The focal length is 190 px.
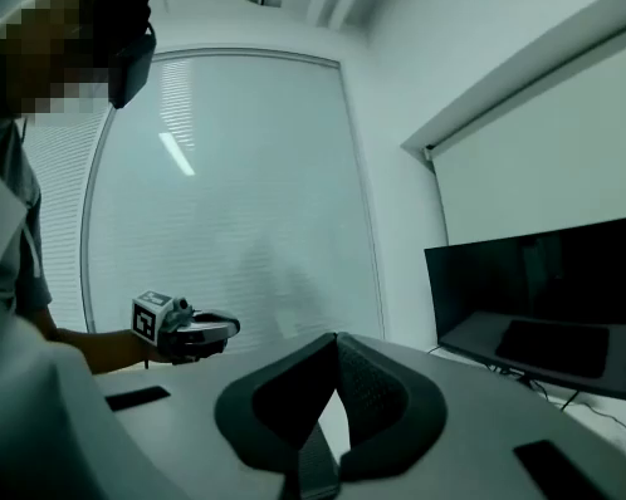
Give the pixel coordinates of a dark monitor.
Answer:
(544,299)

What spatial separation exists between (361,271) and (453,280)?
34.7cm

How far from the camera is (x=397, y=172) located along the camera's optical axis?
2.834ft

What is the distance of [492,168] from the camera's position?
0.551 meters

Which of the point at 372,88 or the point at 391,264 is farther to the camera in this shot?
the point at 372,88

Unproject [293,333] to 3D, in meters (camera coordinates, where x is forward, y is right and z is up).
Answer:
(0.650, -0.073, -0.296)

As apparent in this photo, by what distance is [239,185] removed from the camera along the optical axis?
675 mm

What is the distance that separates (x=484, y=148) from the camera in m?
0.563

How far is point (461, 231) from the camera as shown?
0.747m

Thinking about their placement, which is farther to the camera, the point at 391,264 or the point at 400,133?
the point at 400,133

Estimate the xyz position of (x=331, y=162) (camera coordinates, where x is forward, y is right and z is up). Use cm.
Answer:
(77.9, 7.3, 38.1)

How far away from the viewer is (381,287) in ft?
2.477

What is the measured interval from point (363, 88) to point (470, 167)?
2.545 feet

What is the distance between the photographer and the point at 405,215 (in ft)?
2.749

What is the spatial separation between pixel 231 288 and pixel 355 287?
0.452m

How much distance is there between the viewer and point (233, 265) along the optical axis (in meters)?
0.637

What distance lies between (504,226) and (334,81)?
1.156 m
